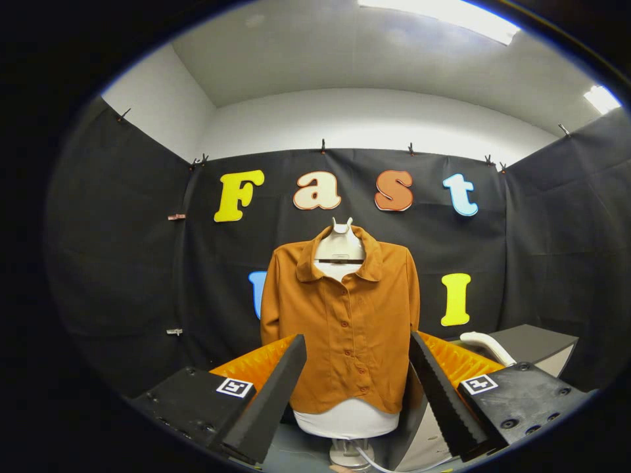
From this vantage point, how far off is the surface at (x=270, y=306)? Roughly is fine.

555 millimetres

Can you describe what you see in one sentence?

A rust-orange collared button-up shirt hangs on a white mannequin torso in front of black curtains decorated with large colourful letters, with my two gripper fingers in the foreground.

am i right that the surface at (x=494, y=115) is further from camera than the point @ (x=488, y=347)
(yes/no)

yes

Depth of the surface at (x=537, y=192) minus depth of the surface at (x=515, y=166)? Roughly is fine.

-192 millimetres

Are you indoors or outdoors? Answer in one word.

Indoors

